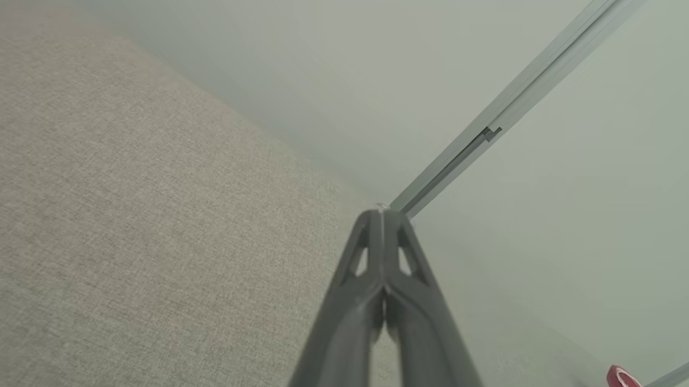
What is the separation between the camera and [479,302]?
0.462 m

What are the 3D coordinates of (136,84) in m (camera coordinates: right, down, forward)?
(-0.170, -0.090, 0.349)

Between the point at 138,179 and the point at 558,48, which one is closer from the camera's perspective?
the point at 138,179

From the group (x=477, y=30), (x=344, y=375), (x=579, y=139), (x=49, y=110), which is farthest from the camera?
(x=579, y=139)

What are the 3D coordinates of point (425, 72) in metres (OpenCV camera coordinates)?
(0.138, -0.207, 0.668)

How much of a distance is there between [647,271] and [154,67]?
107.6 centimetres

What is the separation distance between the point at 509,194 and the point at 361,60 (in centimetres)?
40.3

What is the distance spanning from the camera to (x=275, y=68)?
26.53 inches

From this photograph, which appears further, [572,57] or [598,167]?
[598,167]

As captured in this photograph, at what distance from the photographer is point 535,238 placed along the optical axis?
84.7 centimetres

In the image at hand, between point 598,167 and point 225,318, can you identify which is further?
point 598,167

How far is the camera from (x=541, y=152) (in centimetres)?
74.3

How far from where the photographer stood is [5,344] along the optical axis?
0.549 feet

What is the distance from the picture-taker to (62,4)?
37.2cm

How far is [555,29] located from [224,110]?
0.547 m

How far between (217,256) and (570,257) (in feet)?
2.821

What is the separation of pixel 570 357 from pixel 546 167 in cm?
37.5

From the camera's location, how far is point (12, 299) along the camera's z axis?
179 millimetres

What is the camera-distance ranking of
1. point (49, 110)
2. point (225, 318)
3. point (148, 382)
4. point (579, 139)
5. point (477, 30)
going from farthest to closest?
point (579, 139) → point (477, 30) → point (49, 110) → point (225, 318) → point (148, 382)

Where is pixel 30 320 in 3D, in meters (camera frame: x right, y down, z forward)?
(-0.130, 0.053, 0.178)

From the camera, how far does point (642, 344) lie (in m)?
1.015

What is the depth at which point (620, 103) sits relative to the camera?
68.5 centimetres

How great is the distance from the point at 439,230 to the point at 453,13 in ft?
1.412
